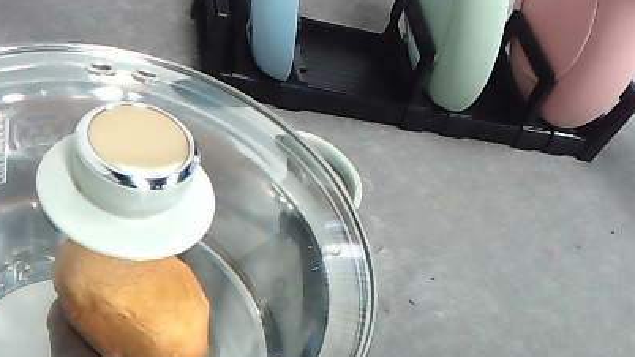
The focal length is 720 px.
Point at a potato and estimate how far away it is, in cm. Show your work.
Position in the image: (139, 311)
Opposite edges: (60, 306), (208, 328)
Apparent span = sqrt((208 - 60)^2 + (328 - 306)^2) = 150 px
Physical span ≈ 7.7 cm
Distance from the camera = focal length * physical span / apparent span = 720 * 7.7 / 150 = 37.0 cm
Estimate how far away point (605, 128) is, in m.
0.696
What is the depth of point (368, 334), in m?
0.325
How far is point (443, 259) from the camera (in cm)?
58.0
